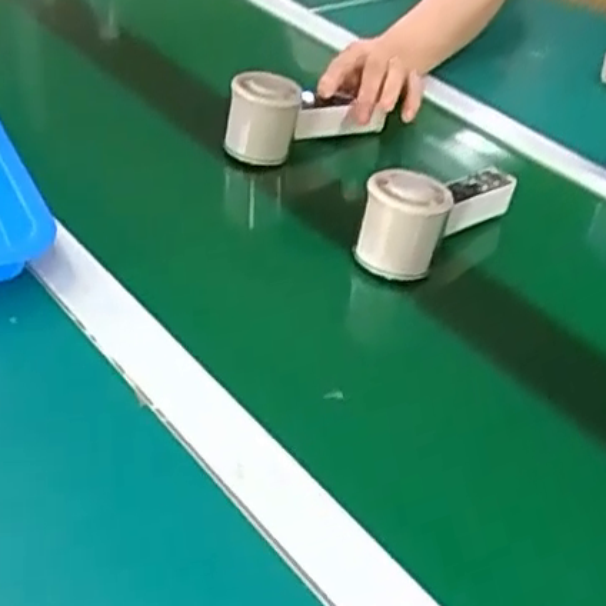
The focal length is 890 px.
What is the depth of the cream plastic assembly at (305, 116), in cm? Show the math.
Edges: (228, 111), (383, 128)
Real size ≈ 12.8 cm
Apparent size = √((383 − 228)² + (128 − 111)²) = 156 px
Distance = focal length × real size / apparent size = 890 × 12.8 / 156 = 73.0 cm
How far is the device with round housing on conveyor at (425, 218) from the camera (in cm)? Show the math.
Edges: (364, 209), (509, 208)
Real size ≈ 10.3 cm
Apparent size = √((509 − 364)² + (209 − 208)²) = 145 px
Distance = focal length × real size / apparent size = 890 × 10.3 / 145 = 63.2 cm
